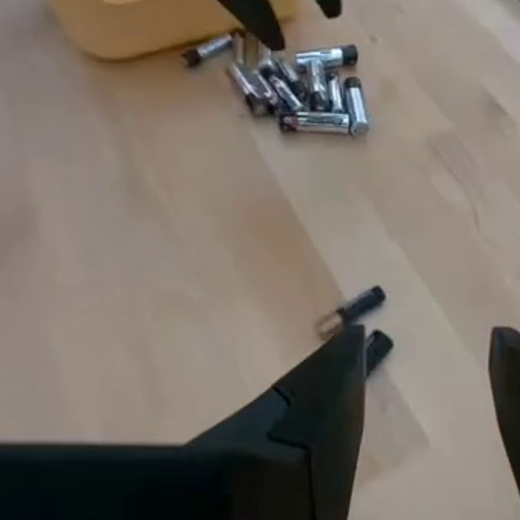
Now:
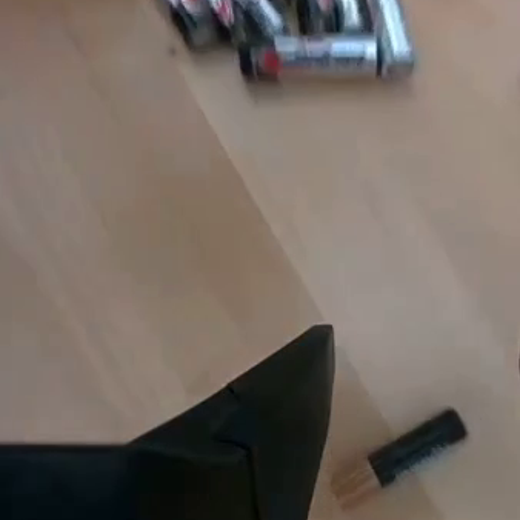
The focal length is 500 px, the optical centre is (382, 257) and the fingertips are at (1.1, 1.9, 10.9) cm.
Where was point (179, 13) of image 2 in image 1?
[249, 97]
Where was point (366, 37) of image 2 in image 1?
[344, 114]
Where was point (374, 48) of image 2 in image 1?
[348, 120]
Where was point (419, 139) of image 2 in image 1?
[369, 163]
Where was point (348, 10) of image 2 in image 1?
[336, 101]
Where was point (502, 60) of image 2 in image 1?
[417, 131]
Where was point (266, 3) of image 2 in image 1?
[294, 96]
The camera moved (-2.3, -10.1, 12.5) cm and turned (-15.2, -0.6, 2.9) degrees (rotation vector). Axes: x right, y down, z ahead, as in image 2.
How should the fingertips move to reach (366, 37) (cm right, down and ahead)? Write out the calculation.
In image 1: (344, 114)
Lens distortion: small
With the camera's turn undone = (344, 114) rotated by (15.2, 0.6, -2.9) degrees = (333, -43)
Parallax in y = -43 - 37 = -80 px
Pixels from centre = -43 - 257 = -300 px
Depth = (focal length × move down - pixels from centre × move ahead) / parallax = (500 × (-10.1) - (-300) × 12.5) / (-80) = (-5050 - (-3750)) / (-80) = -1300 / (-80) = 16.2 cm
Right of the camera = (x - centre x) × depth / focal length = (366 - 382) × 16.2 / 500 = -0.5 cm
Down from the camera = (y - centre y) × depth / focal length = (37 - 257) × 16.2 / 500 = -7.1 cm
From the fingertips = (right, down, depth) - fingertips = (-0.5, -7.1, 16.2) - (1.1, 1.9, 10.9) = (-1.6, -9.0, 5.3) cm
Is that point where the fingertips would close? no
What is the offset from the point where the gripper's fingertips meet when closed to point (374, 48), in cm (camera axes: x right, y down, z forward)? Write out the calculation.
In image 1: (348, 120)
Lens distortion: small
With the camera's turn undone = (348, 120) rotated by (15.2, 0.6, -2.9) degrees = (338, -35)
Parallax in y = -35 - 48 = -83 px
Pixels from centre = -35 - 257 = -292 px
Depth = (focal length × move down - pixels from centre × move ahead) / parallax = (500 × (-10.1) - (-292) × 12.5) / (-83) = (-5050 - (-3650)) / (-83) = -1400 / (-83) = 16.9 cm
Right of the camera = (x - centre x) × depth / focal length = (374 - 382) × 16.9 / 500 = -0.3 cm
Down from the camera = (y - centre y) × depth / focal length = (48 - 257) × 16.9 / 500 = -7.1 cm
From the fingertips = (right, down, depth) - fingertips = (-0.3, -7.1, 16.9) - (1.1, 1.9, 10.9) = (-1.4, -9.0, 6.0) cm
Is that point where the fingertips would close? no
